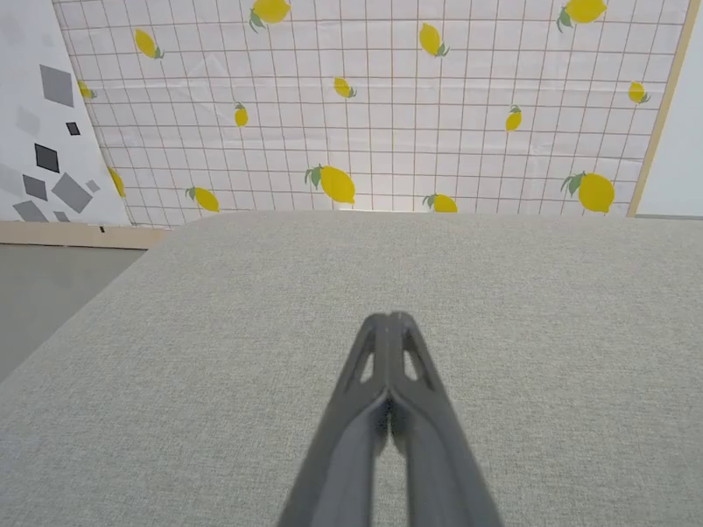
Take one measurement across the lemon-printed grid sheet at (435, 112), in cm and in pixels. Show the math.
True size ≈ 125.3 cm
Endpoints: (90, 112), (657, 112)
Size in pixels = 657 - 90 = 567 px
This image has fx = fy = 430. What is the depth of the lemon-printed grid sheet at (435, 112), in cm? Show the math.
Depth = focal length × true size / size in pixels = 430 × 125.3 / 567 = 95.0 cm
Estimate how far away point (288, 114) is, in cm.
94.9
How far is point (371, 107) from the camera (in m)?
0.920
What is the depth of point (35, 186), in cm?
112.5
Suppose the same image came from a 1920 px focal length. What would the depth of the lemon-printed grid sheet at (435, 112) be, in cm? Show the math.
Depth = focal length × true size / size in pixels = 1920 × 125.3 / 567 = 424.3 cm
